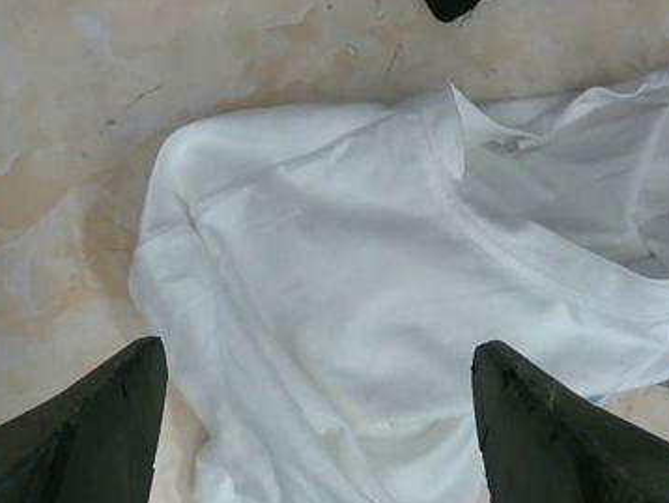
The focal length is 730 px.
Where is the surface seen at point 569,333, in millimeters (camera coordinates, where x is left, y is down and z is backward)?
(-101, 36, -316)

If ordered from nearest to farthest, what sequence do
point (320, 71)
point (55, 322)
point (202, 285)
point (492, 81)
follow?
point (202, 285), point (55, 322), point (320, 71), point (492, 81)

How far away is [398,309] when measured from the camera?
296 millimetres

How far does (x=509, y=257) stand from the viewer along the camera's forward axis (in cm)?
31.0

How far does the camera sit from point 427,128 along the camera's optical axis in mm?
299

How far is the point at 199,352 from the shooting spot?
0.922 ft

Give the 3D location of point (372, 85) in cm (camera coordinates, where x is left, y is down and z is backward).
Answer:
(-1.8, -8.1, -35.9)

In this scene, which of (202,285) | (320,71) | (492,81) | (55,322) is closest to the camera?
(202,285)

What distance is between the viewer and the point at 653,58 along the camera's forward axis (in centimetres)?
41.4

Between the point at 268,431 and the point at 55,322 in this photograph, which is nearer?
the point at 268,431

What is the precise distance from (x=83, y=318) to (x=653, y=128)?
279mm

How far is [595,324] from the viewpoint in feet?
1.034

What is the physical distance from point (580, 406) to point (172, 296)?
197 mm

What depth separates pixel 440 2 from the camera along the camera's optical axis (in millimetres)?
364

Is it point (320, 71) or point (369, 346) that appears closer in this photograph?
point (369, 346)

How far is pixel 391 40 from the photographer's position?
1.189ft

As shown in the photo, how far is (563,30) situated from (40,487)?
1.240ft

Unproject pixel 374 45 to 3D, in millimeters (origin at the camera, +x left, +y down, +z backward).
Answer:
(-19, -100, -359)

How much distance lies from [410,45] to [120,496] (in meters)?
0.296

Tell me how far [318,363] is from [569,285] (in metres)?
0.111

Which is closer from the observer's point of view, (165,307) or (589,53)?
(165,307)

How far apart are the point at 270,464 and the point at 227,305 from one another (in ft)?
0.222

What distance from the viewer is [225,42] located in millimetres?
336
